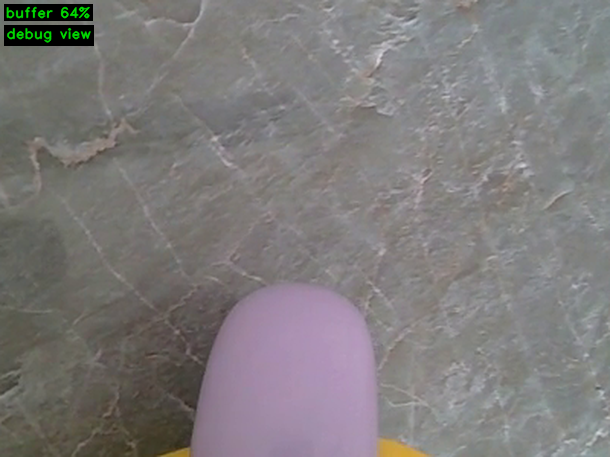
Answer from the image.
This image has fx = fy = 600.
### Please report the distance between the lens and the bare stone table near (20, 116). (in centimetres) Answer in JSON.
{"result_cm": 9}

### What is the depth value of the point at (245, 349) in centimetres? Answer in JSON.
{"result_cm": 7}

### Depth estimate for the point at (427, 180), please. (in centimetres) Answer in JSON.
{"result_cm": 13}

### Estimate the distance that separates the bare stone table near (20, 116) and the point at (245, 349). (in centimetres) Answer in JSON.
{"result_cm": 5}

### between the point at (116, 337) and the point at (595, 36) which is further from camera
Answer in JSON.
{"result": "point at (595, 36)"}

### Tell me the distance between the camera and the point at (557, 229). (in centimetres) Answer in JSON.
{"result_cm": 14}

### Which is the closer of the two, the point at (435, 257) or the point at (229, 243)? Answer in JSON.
{"result": "point at (229, 243)"}

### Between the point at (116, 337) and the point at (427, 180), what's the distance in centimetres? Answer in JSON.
{"result_cm": 7}

